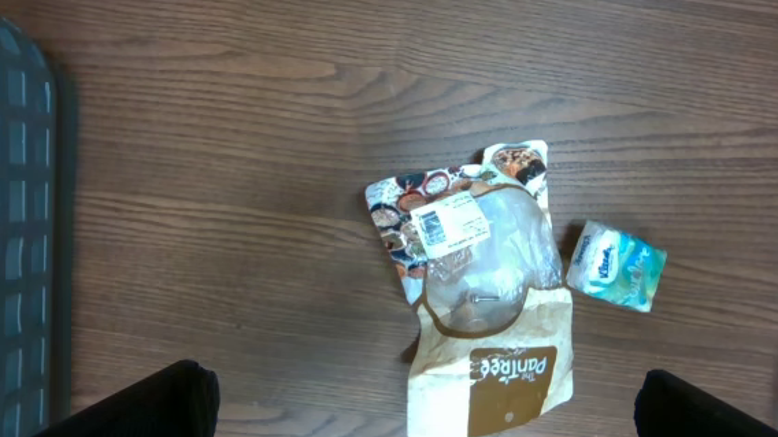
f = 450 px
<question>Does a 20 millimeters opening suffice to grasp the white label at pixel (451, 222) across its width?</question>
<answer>no</answer>
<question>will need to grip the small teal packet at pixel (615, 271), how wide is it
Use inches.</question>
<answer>2.8 inches</answer>
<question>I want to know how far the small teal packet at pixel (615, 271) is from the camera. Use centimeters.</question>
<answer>33.1 centimeters</answer>
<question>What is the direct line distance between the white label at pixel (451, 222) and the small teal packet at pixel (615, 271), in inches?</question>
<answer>5.1 inches</answer>
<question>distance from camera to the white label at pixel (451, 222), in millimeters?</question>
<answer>317 millimeters</answer>
